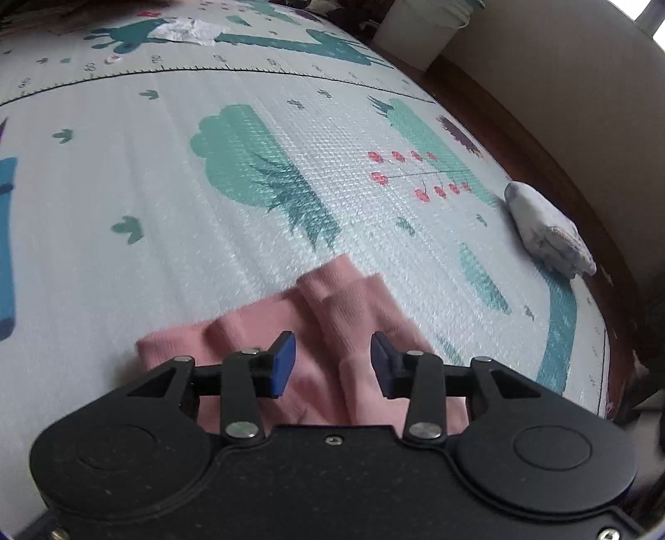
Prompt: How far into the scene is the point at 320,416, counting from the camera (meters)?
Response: 0.163m

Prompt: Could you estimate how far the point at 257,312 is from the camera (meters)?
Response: 0.188m

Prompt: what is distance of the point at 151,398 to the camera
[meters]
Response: 0.064m

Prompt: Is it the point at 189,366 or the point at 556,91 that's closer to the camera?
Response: The point at 189,366

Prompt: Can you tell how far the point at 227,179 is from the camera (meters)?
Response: 0.247m

